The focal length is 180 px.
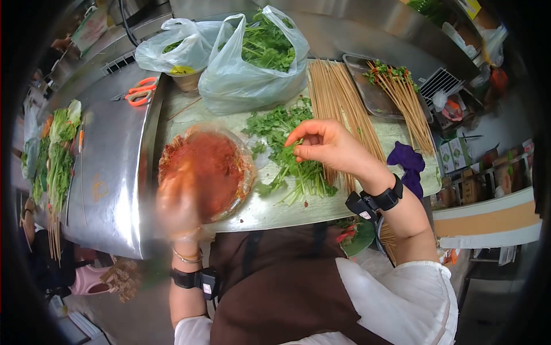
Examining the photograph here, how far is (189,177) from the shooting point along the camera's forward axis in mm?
240

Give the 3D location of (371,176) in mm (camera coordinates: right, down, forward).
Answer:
(131, 2, 226)

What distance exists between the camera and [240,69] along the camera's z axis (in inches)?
12.22

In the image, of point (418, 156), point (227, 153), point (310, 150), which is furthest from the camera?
point (418, 156)

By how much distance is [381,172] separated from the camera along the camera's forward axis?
224 millimetres

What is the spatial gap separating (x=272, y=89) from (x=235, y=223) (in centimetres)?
32.1

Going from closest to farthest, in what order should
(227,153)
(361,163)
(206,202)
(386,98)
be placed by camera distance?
(361,163) < (206,202) < (227,153) < (386,98)

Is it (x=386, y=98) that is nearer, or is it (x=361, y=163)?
(x=361, y=163)

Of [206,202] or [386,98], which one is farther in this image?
[386,98]

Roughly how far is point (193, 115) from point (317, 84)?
1.258ft

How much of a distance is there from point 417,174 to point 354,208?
349mm

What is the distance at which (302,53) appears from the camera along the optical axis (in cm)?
32.6

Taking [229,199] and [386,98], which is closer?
[229,199]

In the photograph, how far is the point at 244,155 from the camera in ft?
1.17

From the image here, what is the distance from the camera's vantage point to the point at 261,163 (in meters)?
0.41

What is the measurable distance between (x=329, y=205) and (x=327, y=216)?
26 millimetres

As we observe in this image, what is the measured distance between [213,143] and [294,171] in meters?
0.20

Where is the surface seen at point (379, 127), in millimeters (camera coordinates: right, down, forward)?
(328, -154, 489)

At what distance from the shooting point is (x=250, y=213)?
0.39 metres

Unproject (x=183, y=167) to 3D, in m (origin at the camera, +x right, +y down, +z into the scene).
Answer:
(-0.143, -0.010, 0.237)

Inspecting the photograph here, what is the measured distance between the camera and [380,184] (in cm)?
23.0

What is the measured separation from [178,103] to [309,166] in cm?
42.4

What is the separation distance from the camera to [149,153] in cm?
32.4
